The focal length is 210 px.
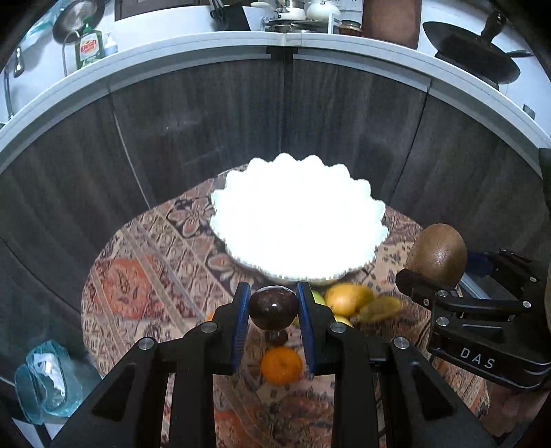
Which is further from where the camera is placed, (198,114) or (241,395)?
(198,114)

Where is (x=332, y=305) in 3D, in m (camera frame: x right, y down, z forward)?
(0.077, 0.092, 0.256)

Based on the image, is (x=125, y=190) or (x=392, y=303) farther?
(x=125, y=190)

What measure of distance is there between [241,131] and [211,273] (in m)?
0.396

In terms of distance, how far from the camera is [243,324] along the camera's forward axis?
0.291 feet

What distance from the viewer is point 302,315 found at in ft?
0.318

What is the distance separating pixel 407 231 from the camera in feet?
1.203

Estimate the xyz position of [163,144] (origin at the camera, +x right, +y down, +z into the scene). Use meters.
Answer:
(-0.242, -0.197, 0.397)

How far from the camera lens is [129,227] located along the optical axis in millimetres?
368

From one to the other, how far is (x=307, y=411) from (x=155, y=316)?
0.792 ft

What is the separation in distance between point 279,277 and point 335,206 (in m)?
0.217

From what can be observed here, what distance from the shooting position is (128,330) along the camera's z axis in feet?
0.772

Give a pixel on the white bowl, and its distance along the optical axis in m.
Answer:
[296, 221], 0.382 m

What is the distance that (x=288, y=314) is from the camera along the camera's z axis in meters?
0.106

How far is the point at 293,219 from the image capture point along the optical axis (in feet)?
1.260

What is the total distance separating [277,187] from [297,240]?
12.3 centimetres

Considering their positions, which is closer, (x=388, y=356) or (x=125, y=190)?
(x=388, y=356)

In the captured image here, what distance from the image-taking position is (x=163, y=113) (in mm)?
349
